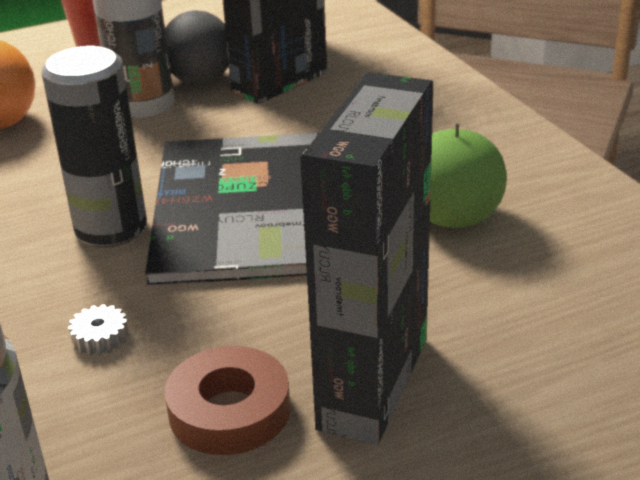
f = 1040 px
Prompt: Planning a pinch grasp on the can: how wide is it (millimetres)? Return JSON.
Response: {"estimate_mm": 51}

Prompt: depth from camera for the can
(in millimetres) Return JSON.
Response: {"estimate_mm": 689}

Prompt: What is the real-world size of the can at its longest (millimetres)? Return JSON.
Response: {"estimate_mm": 139}

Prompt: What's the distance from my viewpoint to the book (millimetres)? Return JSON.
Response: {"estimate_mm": 755}

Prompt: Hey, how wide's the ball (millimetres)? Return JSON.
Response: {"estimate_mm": 51}

